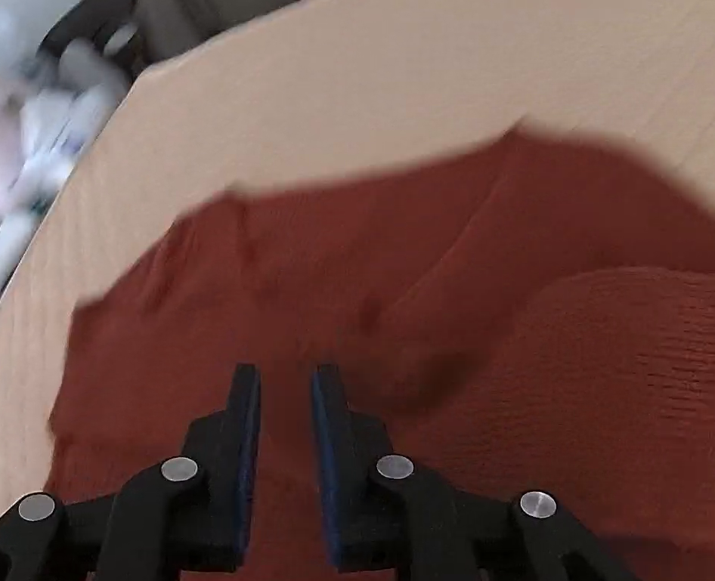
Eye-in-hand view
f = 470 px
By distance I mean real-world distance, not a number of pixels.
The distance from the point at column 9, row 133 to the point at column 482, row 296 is 0.678 m.
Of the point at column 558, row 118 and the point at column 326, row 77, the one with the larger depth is the point at column 326, row 77.
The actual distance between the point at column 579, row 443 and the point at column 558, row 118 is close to 0.173 m.
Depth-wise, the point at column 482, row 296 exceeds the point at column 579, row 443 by 0.048 m.
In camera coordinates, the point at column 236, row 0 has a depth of 0.953 m.
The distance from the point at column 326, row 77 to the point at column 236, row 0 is 0.832 m.
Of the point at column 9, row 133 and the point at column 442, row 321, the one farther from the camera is the point at column 9, row 133.
